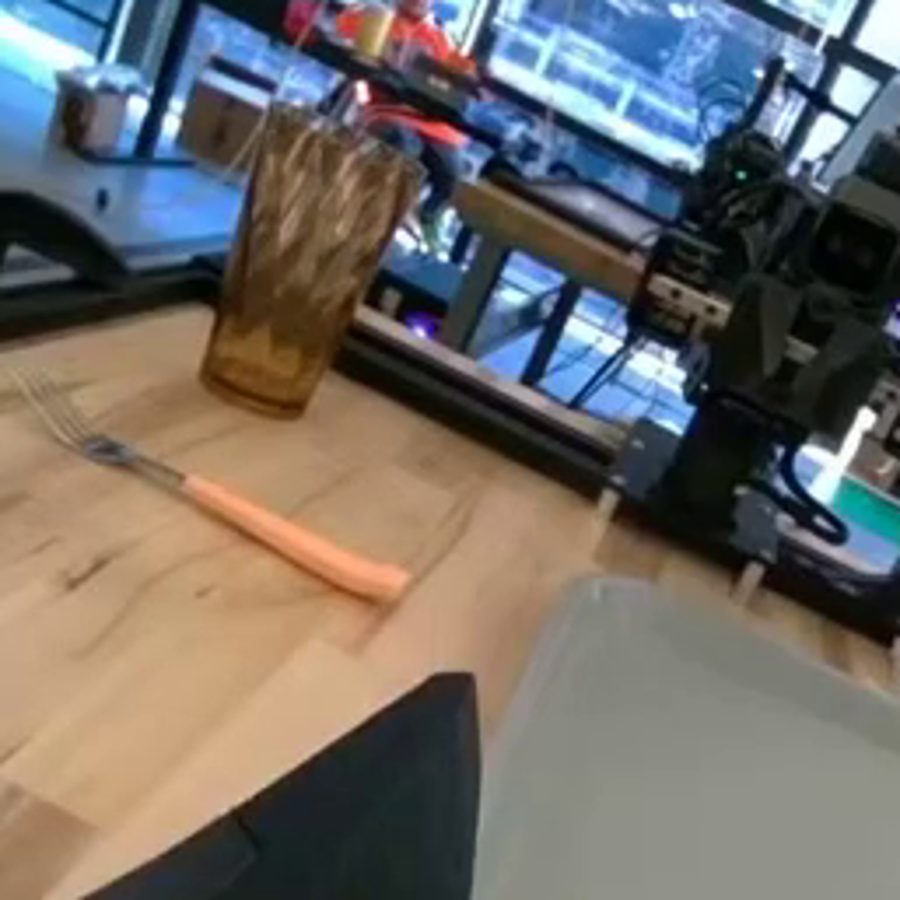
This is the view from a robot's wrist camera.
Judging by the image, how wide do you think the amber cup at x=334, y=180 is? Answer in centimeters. 7.2 cm
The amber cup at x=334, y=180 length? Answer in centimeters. 16.1 cm
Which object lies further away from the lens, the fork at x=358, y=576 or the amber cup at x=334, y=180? the amber cup
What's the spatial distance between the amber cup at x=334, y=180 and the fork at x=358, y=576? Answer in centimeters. 23.2 cm
